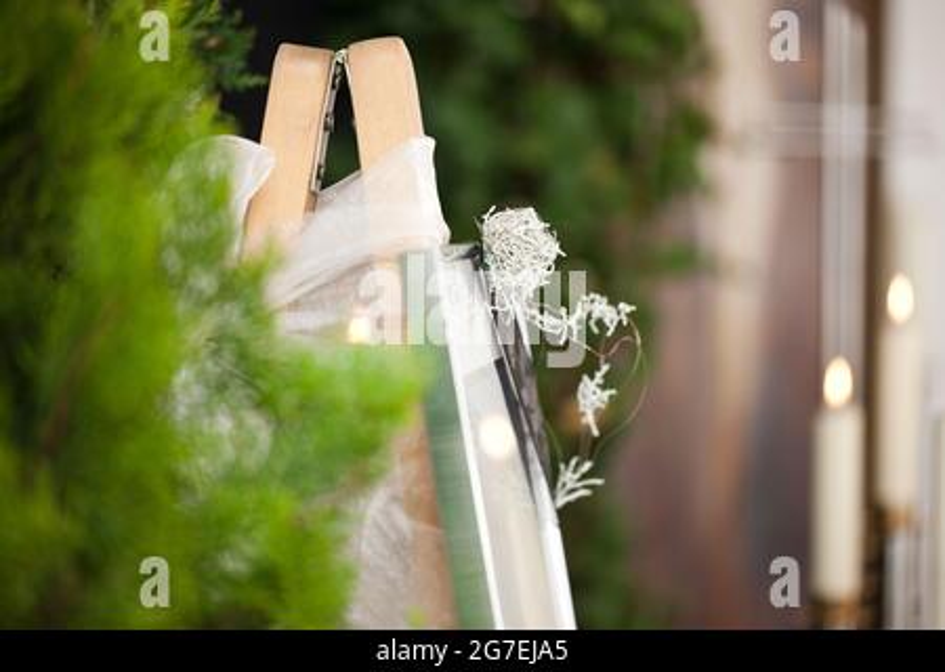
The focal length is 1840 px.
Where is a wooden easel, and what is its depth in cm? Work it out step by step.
Location: (299, 198)
Opposite edges: (316, 51), (433, 626)
Apparent span = √((433 - 316)² + (626 - 51)²) = 587 px
Physical span ≈ 47.7 cm
Distance = focal length · physical span / apparent span = 1840 · 47.7 / 587 = 149.5 cm
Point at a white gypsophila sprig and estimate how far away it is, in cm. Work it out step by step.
Location: (519, 297)
Opposite edges: (513, 208), (601, 484)
Apparent span = √((601 - 513)² + (484 - 208)²) = 290 px
Physical span ≈ 24.2 cm
Distance = focal length · physical span / apparent span = 1840 · 24.2 / 290 = 153.5 cm
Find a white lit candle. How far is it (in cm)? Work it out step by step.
Location: (838, 490)
Opposite edges: (836, 603), (838, 358)
Apparent span = √((838 - 836)² + (603 - 358)²) = 245 px
Physical span ≈ 25.9 cm
Distance = focal length · physical span / apparent span = 1840 · 25.9 / 245 = 194.5 cm
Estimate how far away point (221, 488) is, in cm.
117.7
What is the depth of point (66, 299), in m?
1.114
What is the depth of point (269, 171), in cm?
149.5
